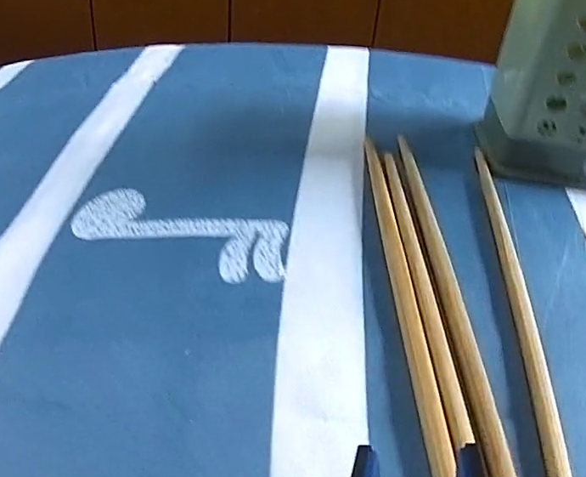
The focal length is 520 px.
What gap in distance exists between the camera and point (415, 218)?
208 mm

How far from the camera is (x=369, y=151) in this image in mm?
244

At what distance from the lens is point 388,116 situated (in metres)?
0.276

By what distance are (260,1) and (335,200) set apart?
1166 millimetres

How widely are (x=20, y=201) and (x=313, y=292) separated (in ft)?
0.495

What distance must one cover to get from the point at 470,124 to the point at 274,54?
140 millimetres

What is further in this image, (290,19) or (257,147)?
(290,19)

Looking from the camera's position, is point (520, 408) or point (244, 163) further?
point (244, 163)

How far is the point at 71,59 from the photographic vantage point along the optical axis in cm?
34.8

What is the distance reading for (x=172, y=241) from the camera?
0.200 metres

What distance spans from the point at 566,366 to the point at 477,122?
15.6 cm

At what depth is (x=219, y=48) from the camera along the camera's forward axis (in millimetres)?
346

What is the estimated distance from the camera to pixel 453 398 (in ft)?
0.466

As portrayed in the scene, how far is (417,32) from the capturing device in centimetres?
126.8

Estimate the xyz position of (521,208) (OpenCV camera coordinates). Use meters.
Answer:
(0.101, -0.016, 0.220)

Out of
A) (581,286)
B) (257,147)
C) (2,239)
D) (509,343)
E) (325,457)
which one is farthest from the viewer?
(257,147)

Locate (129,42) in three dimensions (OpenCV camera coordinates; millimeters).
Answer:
(-457, -529, 1292)

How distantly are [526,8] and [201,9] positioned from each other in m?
1.195

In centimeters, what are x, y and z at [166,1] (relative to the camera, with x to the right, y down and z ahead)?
(-34.7, -60.7, 121.8)

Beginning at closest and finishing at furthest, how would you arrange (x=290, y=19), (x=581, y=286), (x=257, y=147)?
(x=581, y=286) < (x=257, y=147) < (x=290, y=19)

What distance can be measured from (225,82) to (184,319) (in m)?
0.179

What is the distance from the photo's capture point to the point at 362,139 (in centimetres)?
25.7
